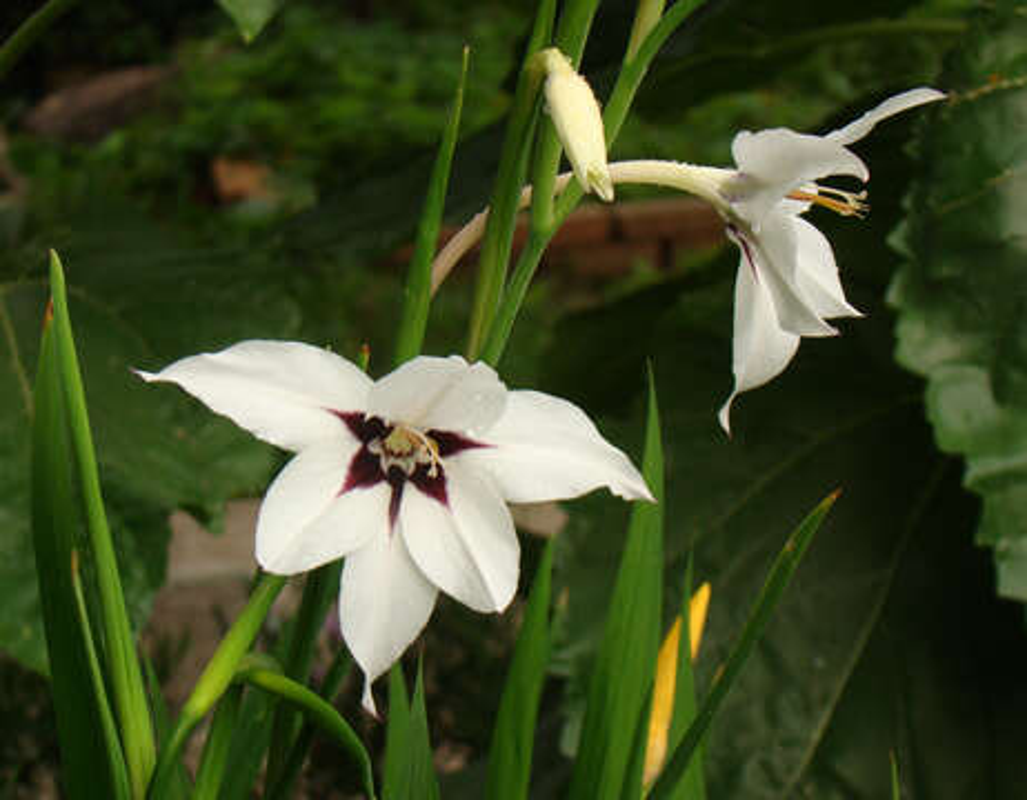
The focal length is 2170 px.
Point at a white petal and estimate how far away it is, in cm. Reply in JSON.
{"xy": [274, 390], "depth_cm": 38.0}
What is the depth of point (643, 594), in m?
0.45
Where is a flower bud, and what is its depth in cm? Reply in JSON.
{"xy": [576, 123], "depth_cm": 37.3}
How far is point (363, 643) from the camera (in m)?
0.38
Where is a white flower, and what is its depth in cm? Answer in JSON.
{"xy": [399, 478], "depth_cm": 39.6}
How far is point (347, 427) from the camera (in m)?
0.39
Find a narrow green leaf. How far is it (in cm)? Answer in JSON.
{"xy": [430, 232], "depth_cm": 40.2}
